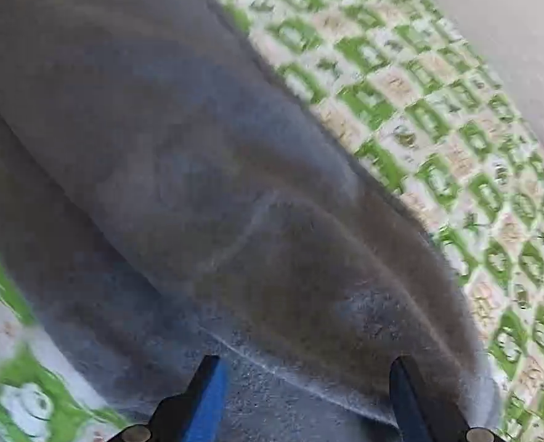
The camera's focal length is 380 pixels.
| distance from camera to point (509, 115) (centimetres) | 36.0 |
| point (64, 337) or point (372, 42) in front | point (64, 337) |
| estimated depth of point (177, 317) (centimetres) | 13.5 |
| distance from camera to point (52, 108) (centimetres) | 15.1 |
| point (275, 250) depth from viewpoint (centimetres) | 14.9 |
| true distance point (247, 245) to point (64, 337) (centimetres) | 8.0 |
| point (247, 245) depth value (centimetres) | 14.9 |
